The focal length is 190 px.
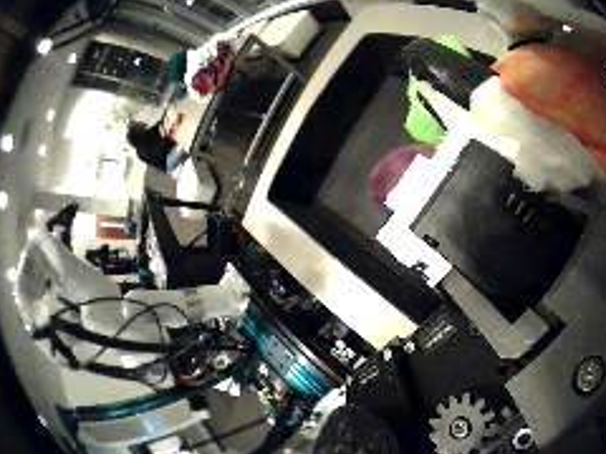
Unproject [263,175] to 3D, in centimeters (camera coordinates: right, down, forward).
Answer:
(-13.1, -16.9, 61.9)

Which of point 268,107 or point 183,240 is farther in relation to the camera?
point 183,240

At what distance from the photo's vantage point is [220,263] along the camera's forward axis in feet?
2.560

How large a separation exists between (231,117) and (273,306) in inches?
99.38

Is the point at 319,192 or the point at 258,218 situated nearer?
the point at 319,192

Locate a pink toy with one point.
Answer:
(390, 175)

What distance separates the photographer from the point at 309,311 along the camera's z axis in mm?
766

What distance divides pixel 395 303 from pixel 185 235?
3.144m

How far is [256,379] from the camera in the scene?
67.8cm

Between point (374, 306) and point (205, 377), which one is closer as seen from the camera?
point (374, 306)

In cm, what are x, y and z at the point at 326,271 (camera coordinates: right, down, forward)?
(5.6, 10.7, 45.1)

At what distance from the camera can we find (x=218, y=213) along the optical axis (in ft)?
4.818

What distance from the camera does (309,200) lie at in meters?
0.469

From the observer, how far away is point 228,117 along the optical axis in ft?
7.466

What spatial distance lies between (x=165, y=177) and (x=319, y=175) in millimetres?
3719

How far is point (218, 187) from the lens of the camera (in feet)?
7.313

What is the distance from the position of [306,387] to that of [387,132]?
651mm

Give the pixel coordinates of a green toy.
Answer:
(420, 122)

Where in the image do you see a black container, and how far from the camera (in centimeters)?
[314,185], 45.1 centimeters

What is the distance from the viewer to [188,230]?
267.0cm
